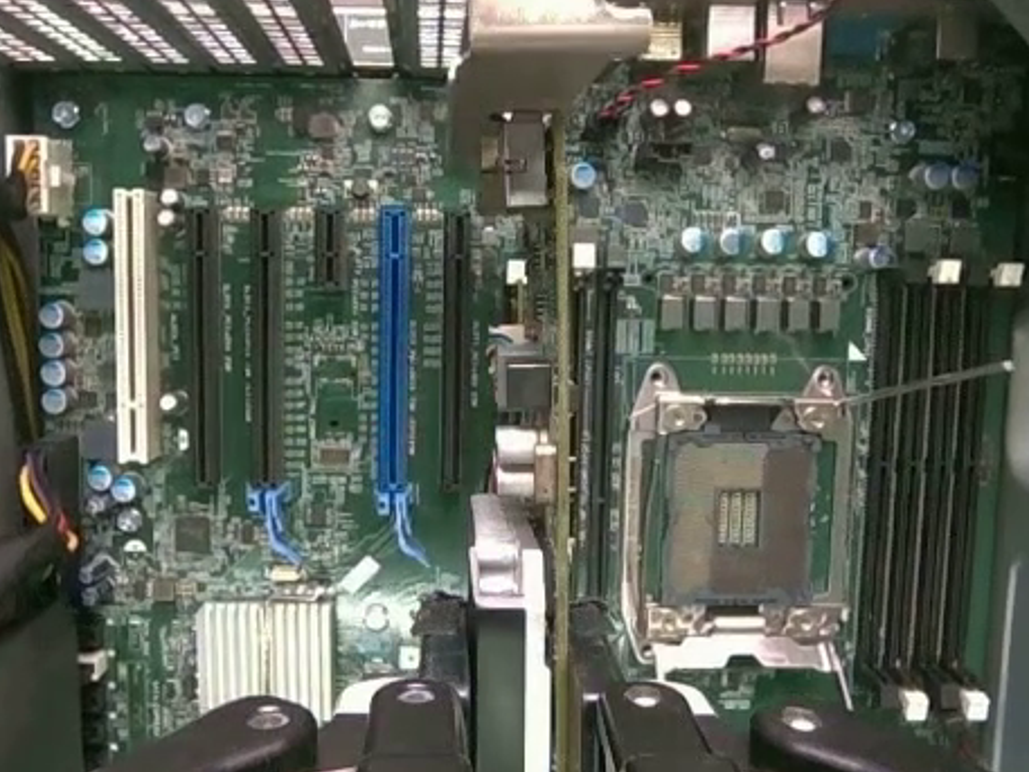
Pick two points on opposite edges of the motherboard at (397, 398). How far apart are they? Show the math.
Physical size ≈ 29.5 cm
Opposite edges: (48, 414), (948, 375)
Apparent size = √((948 - 48)² + (414 - 375)²) = 901 px
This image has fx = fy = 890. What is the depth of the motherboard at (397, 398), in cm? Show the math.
Distance = focal length · physical size / apparent size = 890 · 29.5 / 901 = 29.1 cm
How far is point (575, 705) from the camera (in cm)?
11.9
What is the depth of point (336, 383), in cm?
29.2
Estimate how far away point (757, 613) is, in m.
0.299
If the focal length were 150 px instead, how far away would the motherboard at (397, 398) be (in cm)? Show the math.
Distance = focal length · physical size / apparent size = 150 · 29.5 / 901 = 4.9 cm
